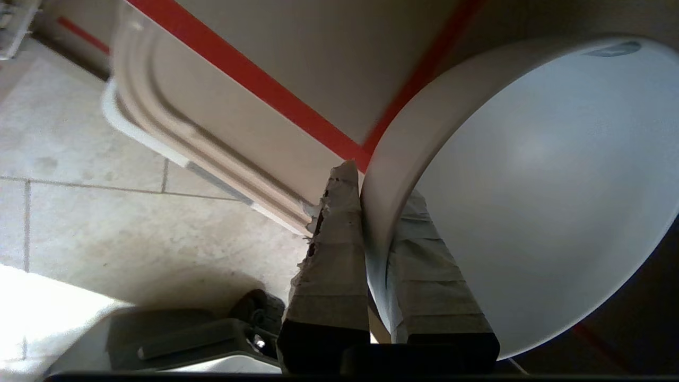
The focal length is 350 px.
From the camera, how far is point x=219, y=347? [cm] 49.1 cm
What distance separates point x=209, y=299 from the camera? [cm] 70.7 cm
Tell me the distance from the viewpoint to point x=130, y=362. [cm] 46.6 cm
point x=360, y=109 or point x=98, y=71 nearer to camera Point x=360, y=109
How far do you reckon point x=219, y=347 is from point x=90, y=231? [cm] 30.6 cm
